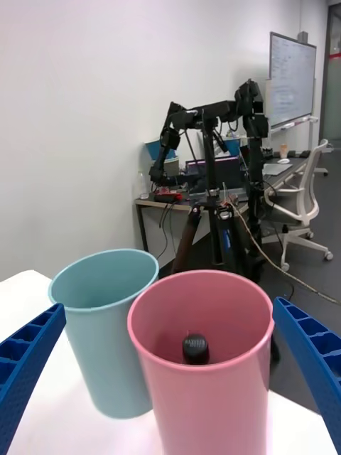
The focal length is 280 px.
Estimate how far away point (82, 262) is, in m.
0.47
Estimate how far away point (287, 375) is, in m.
1.32
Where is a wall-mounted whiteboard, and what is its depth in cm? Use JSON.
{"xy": [291, 68], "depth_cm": 321.0}
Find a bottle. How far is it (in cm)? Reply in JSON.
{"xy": [142, 192], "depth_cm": 205.8}
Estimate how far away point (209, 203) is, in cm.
87.2
